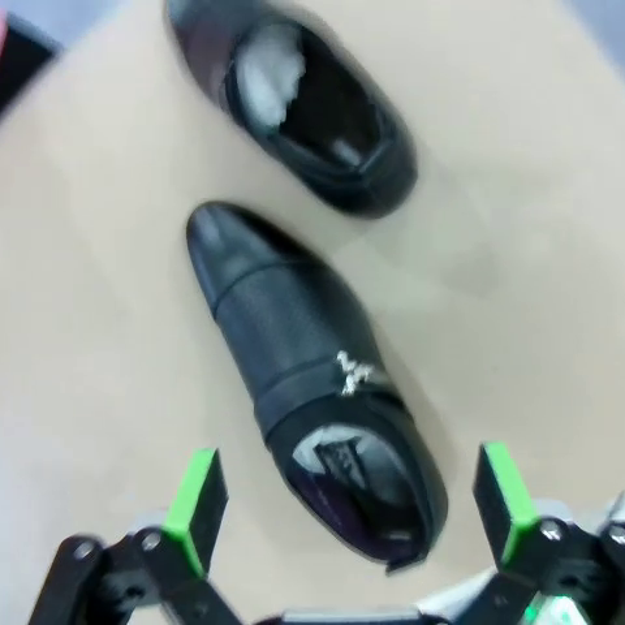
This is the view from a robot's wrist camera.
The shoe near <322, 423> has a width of 3 in.
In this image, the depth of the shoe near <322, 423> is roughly 10 in.
